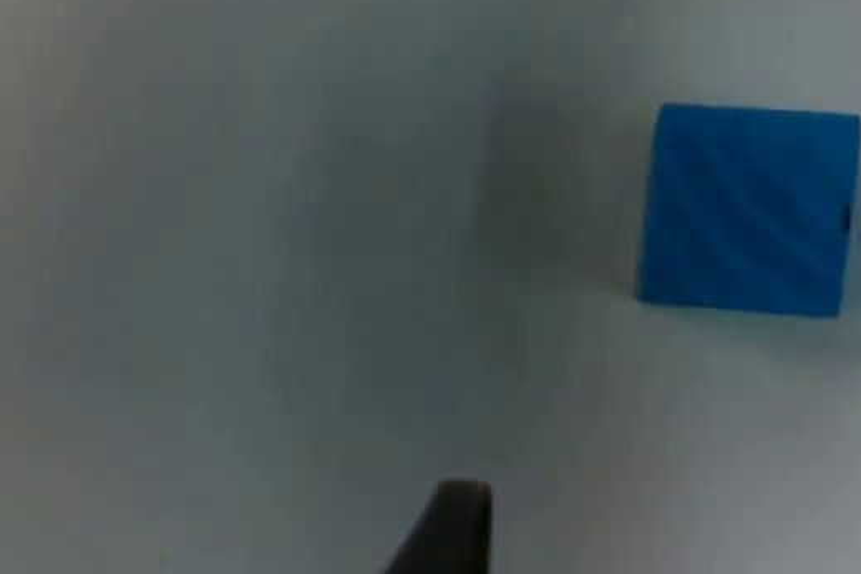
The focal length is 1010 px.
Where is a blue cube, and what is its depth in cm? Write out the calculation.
Location: (750, 201)
Endpoints: (648, 200), (849, 217)
Size in the image = √((849 - 648)² + (217 - 200)²) = 202 px
True size ≈ 4.9 cm
Distance from the camera = focal length × true size / size in the image = 1010 × 4.9 / 202 = 24.5 cm
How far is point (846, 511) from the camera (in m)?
0.296
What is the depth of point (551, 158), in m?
0.305
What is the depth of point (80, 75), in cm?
31.6
